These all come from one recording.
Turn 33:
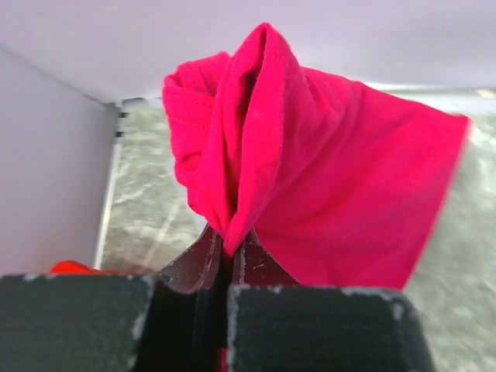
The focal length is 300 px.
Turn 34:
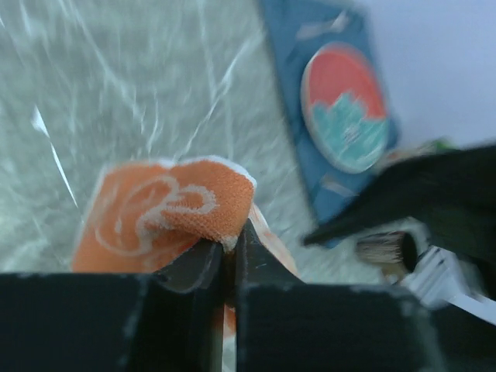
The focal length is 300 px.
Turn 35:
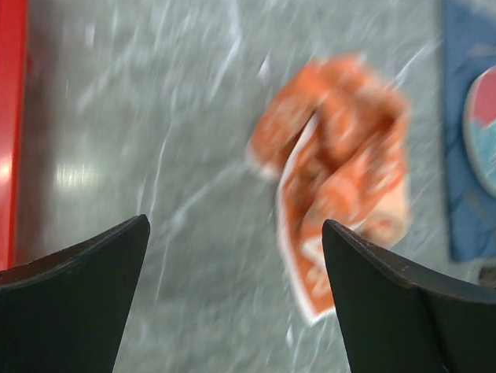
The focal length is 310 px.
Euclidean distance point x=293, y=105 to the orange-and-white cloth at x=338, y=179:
0.076 m.
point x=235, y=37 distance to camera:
0.334 m.
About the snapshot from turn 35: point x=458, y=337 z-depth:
0.055 m.
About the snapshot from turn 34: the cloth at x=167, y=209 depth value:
0.123 m.
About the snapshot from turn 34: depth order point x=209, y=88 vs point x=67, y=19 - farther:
Point x=209, y=88.
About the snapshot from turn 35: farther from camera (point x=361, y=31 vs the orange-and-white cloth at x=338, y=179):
Point x=361, y=31.
